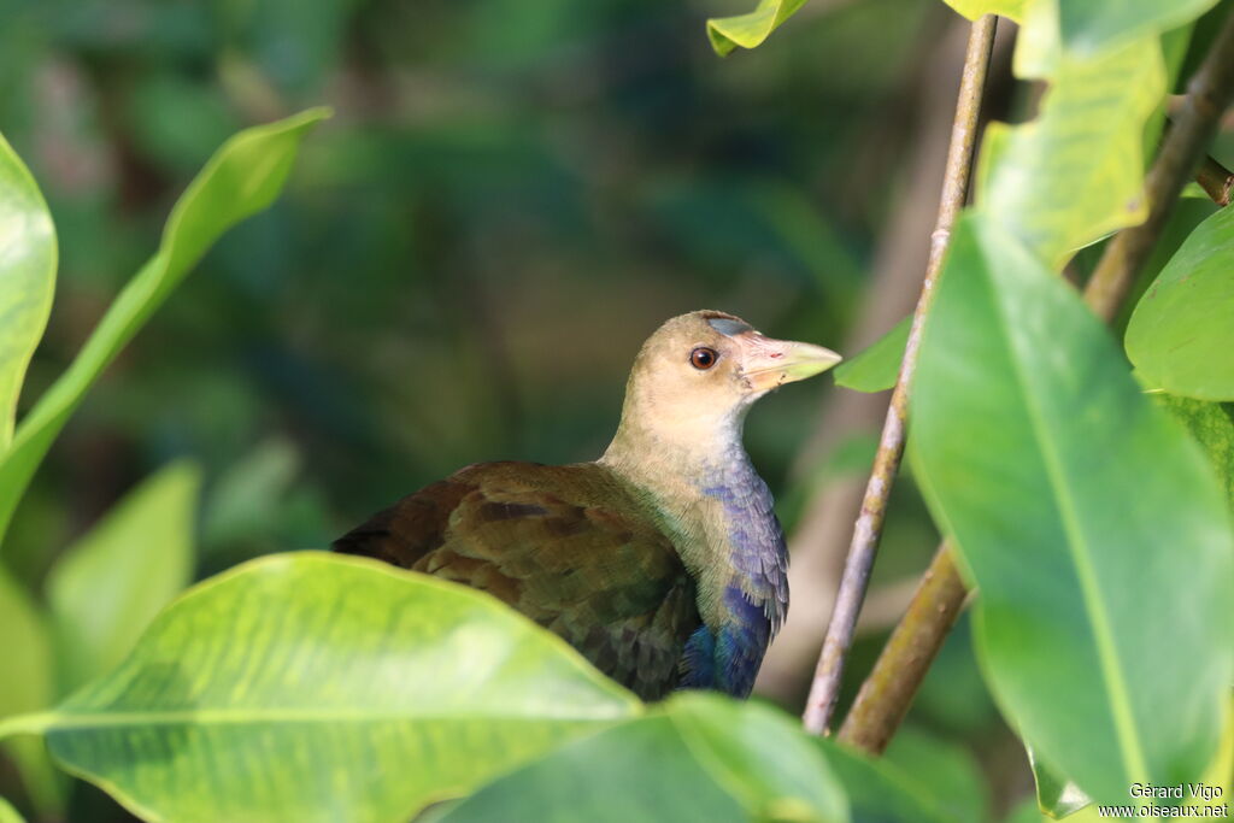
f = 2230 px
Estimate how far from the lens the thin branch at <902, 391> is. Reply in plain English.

From the lens, the thin branch at <902, 391> is about 69.5 cm away.

